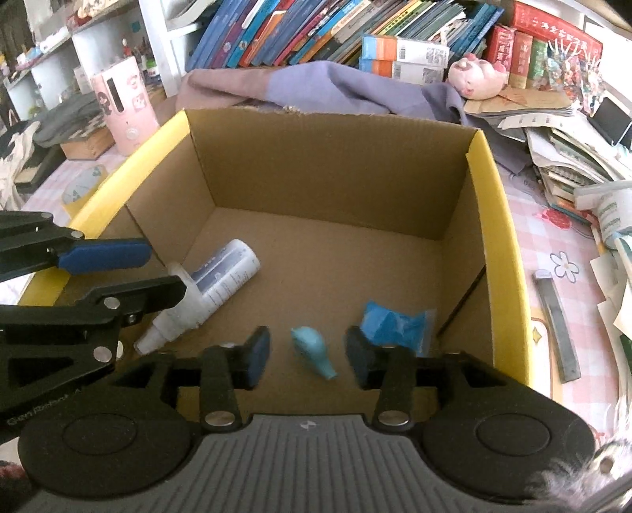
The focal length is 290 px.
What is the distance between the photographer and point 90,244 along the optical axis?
122mm

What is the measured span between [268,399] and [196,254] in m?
0.156

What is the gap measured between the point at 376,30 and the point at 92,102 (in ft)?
2.229

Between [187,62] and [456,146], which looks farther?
[187,62]

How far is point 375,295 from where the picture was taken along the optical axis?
0.765ft

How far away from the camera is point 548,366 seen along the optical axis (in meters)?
0.174

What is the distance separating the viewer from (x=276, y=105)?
0.438m

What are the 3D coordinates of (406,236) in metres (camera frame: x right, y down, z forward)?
(0.093, -0.025, 0.264)

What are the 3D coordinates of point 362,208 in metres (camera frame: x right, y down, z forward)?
(0.050, -0.049, 0.255)

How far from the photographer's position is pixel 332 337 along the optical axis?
215mm

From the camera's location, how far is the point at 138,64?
0.632 m

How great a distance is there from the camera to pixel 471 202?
172 mm

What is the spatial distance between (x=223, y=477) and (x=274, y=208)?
10.54 inches

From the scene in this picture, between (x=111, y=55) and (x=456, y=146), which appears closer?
(x=456, y=146)

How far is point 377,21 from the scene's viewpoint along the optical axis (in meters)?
0.388

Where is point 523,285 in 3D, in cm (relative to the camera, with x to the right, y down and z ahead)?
(8.5, 0.9, 9.2)

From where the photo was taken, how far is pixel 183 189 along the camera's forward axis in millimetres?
245

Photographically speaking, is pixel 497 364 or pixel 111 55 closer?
pixel 497 364

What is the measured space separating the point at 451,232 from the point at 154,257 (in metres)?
0.248

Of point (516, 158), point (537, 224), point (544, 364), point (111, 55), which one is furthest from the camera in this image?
point (111, 55)

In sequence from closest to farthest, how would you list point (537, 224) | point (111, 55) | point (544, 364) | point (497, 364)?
point (497, 364), point (544, 364), point (537, 224), point (111, 55)

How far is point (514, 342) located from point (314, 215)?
22.1 cm

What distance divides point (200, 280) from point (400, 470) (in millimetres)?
199
